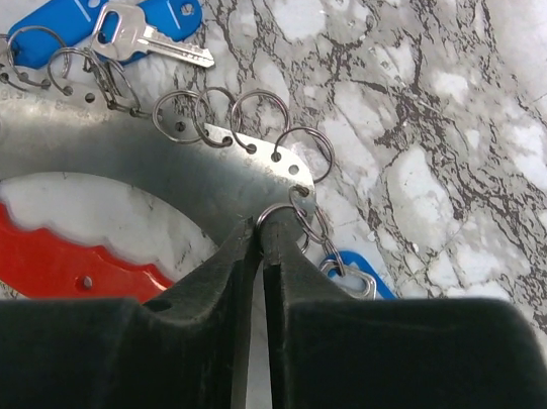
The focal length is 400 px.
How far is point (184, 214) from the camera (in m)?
0.16
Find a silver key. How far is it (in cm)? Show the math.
Pixel: (133, 35)
Edges: (95, 27), (208, 49)
Span in the image = sqrt((208 - 95)**2 + (49 - 27)**2) = 115 px
Actual span ~ 5.0 cm
Depth = focal length * actual span / span in the image = 400 * 5.0 / 115 = 17.4 cm
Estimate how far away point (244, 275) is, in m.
0.09
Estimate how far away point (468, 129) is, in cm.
15.9
